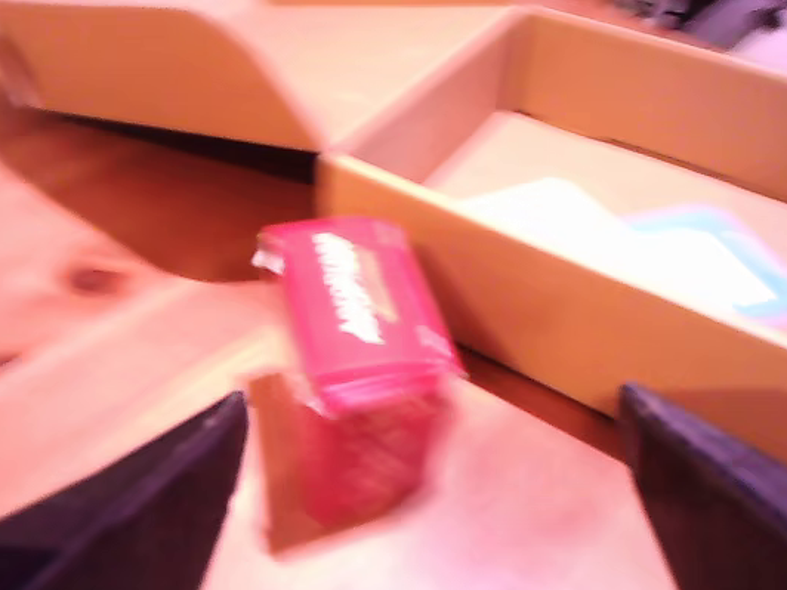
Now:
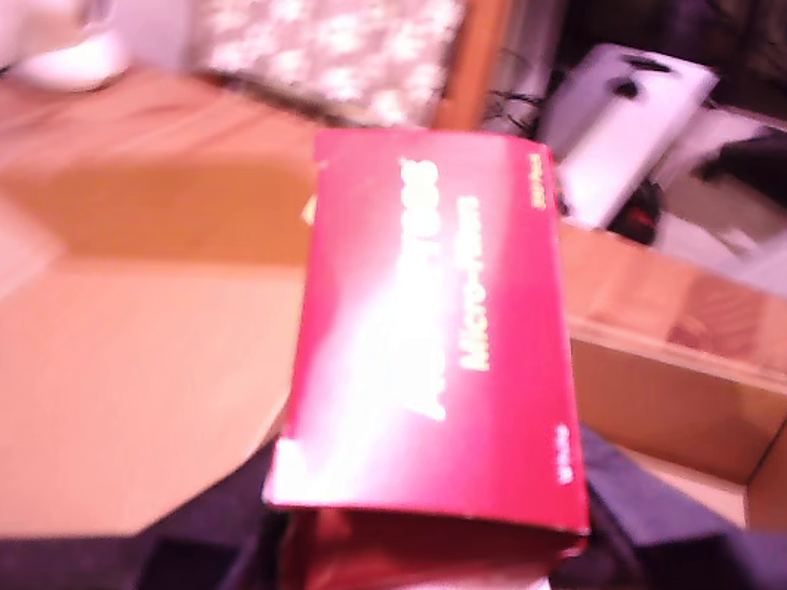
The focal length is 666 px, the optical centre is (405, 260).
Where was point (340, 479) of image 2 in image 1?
moved
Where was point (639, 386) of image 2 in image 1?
[774, 120]
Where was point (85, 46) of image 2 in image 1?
out of view
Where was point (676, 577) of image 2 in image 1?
on the gripper
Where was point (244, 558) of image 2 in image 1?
on the gripper
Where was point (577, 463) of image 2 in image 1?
on the gripper
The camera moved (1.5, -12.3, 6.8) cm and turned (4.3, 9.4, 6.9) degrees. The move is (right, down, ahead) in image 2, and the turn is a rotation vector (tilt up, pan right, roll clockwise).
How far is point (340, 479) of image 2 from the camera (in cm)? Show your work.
In image 1: it moved, so can't triangulate
Estimated depth ≈ 7.3 cm
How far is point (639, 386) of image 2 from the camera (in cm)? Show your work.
In image 1: (774, 120)
Lens distortion: small
With the camera's turn undone = (774, 120) rotated by (-4.3, -9.4, -6.9) degrees = (624, 146)
Parallax in y = 146 - 386 = -240 px
Pixels from centre = 146 - 260 = -114 px
Depth = (focal length · move down - pixels from centre · move ahead) / parallax = (666 · (-12.3) - (-114) · 6.8) / (-240) = (-8191.8 - (-775.2)) / (-240) = -7416.6 / (-240) = 30.9 cm
